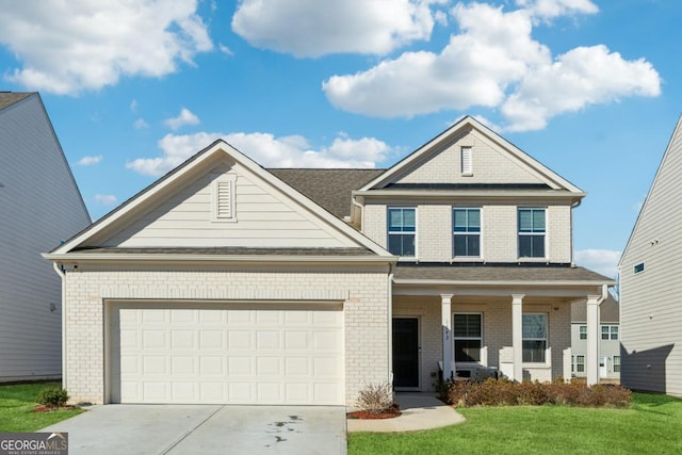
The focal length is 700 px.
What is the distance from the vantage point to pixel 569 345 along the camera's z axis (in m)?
21.2

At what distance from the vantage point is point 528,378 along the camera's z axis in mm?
21156

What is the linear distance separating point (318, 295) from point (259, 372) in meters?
2.18

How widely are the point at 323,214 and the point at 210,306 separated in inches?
131

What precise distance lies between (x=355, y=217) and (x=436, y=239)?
3.18 meters

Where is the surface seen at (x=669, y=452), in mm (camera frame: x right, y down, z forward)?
(5556, 3800, 11805)

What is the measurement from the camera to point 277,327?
629 inches

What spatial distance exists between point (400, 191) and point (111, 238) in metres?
9.00

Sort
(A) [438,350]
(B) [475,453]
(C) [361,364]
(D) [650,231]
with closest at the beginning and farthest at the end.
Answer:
1. (B) [475,453]
2. (C) [361,364]
3. (A) [438,350]
4. (D) [650,231]

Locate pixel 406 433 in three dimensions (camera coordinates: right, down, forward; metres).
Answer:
(1.22, 3.82, 12.98)

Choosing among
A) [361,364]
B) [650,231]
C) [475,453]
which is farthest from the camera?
[650,231]

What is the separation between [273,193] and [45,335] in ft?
46.5

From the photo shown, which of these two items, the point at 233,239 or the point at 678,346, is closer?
the point at 233,239

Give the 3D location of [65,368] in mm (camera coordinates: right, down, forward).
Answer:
(-6150, 3141, 15594)

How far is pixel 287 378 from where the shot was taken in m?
15.8

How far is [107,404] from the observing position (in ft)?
51.1

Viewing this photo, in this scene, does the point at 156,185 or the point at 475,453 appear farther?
the point at 156,185

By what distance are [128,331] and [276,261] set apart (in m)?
3.75

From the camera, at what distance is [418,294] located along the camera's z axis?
19719mm

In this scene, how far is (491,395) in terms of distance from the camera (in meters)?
16.8

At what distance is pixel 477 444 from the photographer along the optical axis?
11906mm

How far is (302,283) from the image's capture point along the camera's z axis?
15.9 m

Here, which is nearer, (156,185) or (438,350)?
(156,185)
